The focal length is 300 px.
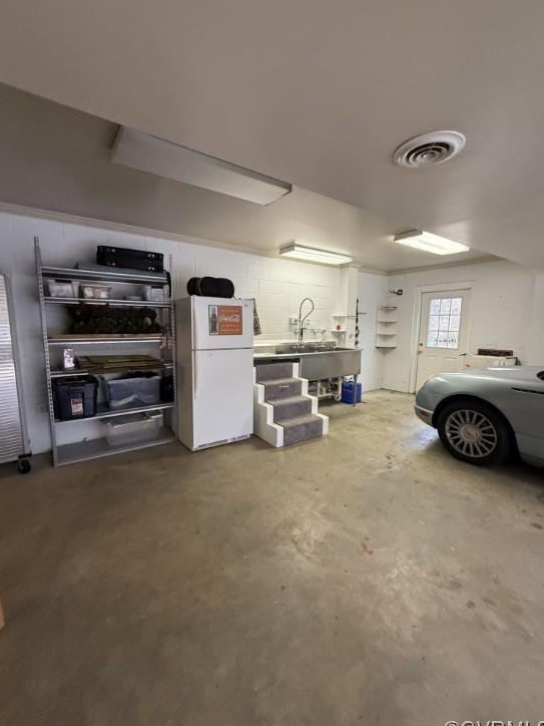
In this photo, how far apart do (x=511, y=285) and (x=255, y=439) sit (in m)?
4.51

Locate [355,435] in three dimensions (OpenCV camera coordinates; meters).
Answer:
(1.02, 0.90, 3.72)

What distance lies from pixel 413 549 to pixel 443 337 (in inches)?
181

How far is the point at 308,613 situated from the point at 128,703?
767 mm

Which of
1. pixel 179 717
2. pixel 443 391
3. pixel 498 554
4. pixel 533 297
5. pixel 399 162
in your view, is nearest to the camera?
pixel 179 717

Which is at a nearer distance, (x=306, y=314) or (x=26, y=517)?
(x=26, y=517)

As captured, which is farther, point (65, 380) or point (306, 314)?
point (306, 314)

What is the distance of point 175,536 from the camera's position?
6.19 ft

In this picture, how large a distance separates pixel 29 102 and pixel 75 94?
0.71m

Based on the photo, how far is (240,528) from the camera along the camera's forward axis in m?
1.97

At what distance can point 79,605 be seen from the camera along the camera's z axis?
4.62 feet

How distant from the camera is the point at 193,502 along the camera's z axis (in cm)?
225

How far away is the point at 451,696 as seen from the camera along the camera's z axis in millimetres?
1098

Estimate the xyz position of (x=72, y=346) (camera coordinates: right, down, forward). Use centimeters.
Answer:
(-213, -17, 319)

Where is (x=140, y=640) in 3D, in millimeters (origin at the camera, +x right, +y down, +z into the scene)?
(-557, 1177, 1254)

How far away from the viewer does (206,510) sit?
84.9 inches

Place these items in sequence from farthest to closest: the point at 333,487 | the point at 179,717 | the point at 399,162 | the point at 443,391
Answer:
the point at 443,391 > the point at 333,487 > the point at 399,162 > the point at 179,717

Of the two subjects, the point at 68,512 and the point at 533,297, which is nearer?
the point at 68,512

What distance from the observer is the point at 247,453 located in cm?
311

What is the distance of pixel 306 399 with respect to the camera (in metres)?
3.84

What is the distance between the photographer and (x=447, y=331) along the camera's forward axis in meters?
5.46

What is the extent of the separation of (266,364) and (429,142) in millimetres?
2835

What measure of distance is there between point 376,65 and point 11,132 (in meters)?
1.94
